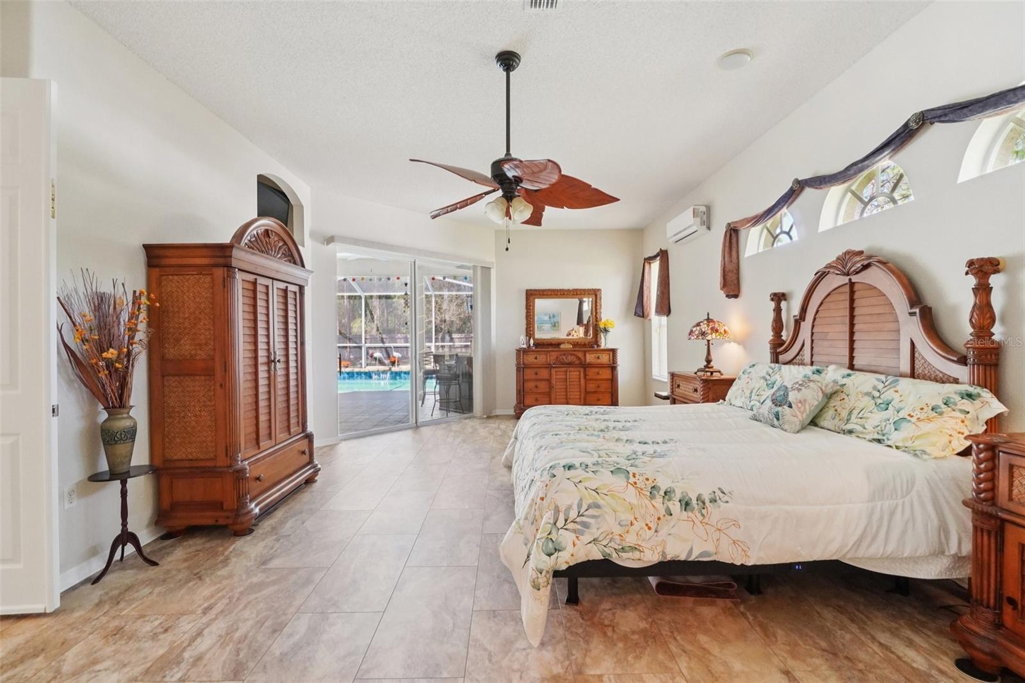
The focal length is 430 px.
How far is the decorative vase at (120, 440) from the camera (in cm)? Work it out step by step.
Edge pixels: (118, 408), (118, 475)
Real span ≈ 36.3 cm
Span in the image = 475 - 408 = 67 px
Depth = focal length × real span / span in the image = 430 × 36.3 / 67 = 233.0 cm
